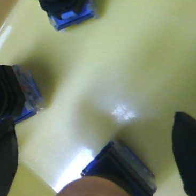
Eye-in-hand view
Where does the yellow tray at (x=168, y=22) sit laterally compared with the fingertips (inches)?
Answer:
Estimate: 1.9 inches right.
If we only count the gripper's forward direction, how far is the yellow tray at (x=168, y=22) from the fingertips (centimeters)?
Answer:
Still 8.3 centimeters.
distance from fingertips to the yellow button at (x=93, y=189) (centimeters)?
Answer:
About 2.6 centimeters from the yellow button at (x=93, y=189).
